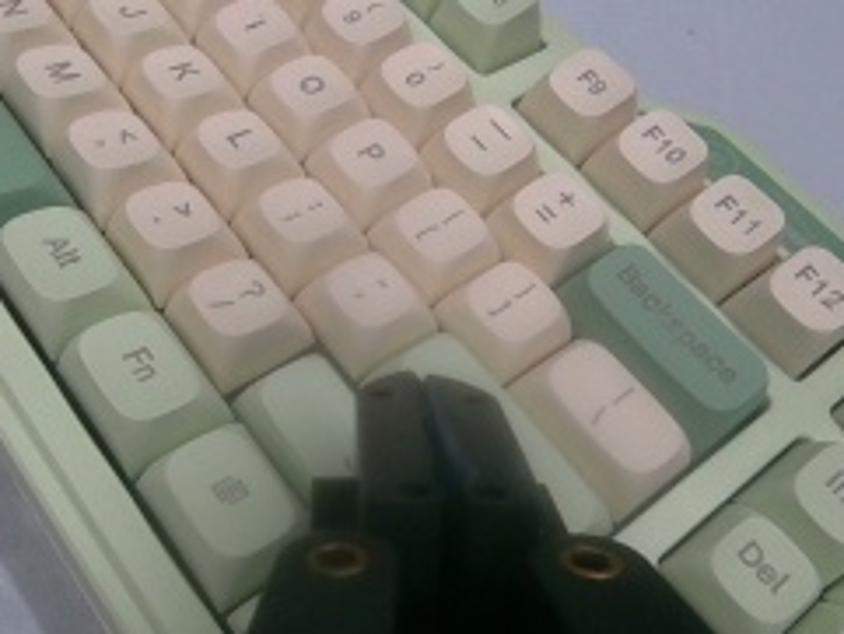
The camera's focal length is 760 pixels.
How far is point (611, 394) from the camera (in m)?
0.119
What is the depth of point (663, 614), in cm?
6.4
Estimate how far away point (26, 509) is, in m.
0.126
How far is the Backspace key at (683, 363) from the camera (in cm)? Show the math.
Real span ~ 3.5 cm
Edges: (594, 263), (739, 425)
Apparent span = sqrt((739 - 594)**2 + (425 - 263)**2) = 217 px
Depth = focal length * real span / apparent span = 760 * 3.5 / 217 = 12.3 cm
